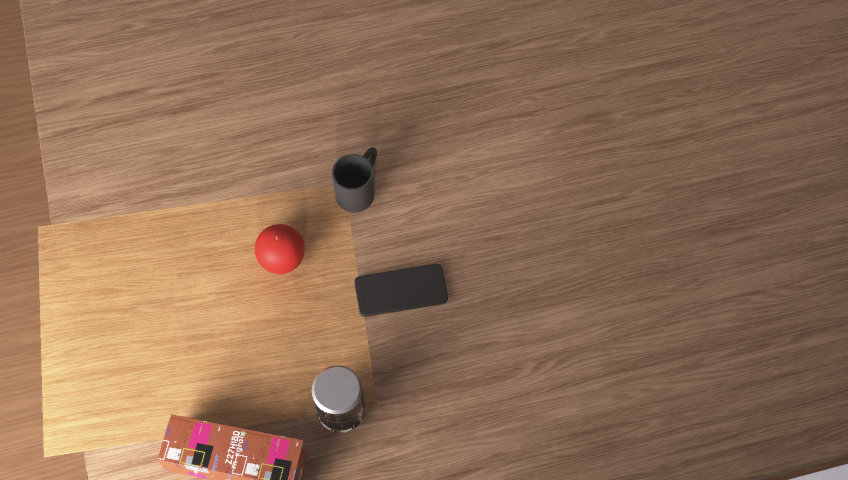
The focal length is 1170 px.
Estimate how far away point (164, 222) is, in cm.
194.1
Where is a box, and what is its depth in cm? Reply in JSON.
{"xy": [229, 452], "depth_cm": 171.3}
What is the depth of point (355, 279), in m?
1.891
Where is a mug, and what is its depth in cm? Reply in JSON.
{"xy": [354, 181], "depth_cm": 197.0}
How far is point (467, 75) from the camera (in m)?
2.063
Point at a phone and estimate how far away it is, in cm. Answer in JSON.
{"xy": [400, 290], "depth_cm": 188.3}
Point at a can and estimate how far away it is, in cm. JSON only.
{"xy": [338, 398], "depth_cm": 170.2}
